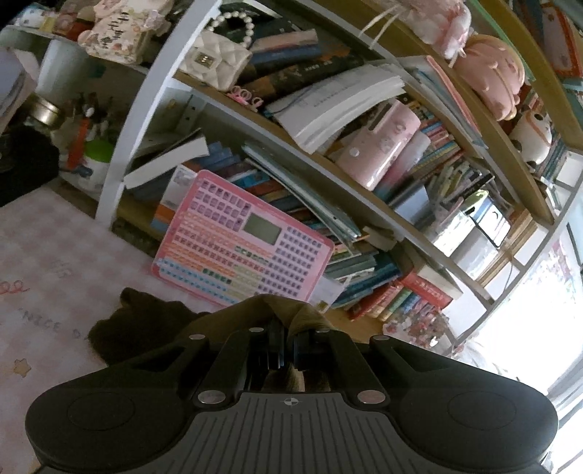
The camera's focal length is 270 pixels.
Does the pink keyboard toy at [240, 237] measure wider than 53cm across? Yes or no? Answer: no
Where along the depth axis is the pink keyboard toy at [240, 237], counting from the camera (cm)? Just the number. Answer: 49.7
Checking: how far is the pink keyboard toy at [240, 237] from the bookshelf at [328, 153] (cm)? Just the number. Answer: 22.1
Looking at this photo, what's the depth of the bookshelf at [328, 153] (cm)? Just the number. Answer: 45.8
